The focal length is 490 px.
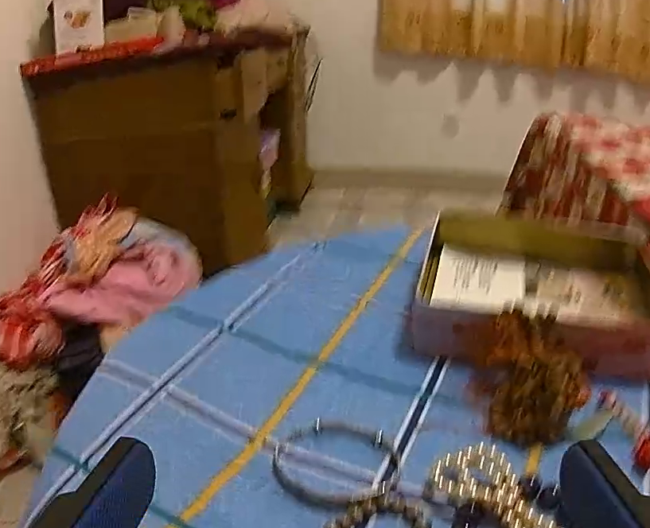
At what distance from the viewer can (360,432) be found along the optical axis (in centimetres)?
27.7

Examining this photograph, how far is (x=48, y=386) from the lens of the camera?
99.5cm

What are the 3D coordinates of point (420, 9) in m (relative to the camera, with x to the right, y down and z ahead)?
(0.392, -1.107, 1.881)

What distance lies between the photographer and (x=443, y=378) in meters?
0.318

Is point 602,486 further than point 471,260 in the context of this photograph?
No

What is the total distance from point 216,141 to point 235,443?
3.289ft

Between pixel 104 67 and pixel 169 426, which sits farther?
pixel 104 67

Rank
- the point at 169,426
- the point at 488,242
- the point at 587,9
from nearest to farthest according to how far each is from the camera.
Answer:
the point at 169,426 → the point at 488,242 → the point at 587,9

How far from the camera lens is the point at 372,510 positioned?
0.743ft

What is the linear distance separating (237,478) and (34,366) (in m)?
0.970

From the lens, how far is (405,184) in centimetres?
232.0

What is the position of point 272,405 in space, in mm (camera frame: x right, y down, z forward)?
(-34, 88, 298)

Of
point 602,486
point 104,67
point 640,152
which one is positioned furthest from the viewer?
point 104,67

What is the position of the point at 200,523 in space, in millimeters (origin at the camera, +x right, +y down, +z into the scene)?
(-65, 129, 216)

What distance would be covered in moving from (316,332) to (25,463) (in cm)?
97.0

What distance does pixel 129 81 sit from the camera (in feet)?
3.620

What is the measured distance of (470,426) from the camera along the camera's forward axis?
27.6cm

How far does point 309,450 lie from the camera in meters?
0.266

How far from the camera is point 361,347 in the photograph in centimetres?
35.1

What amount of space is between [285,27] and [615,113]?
61.78 inches

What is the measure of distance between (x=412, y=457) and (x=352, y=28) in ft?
6.941

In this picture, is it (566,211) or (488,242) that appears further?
(566,211)

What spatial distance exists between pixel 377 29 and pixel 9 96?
5.060 ft
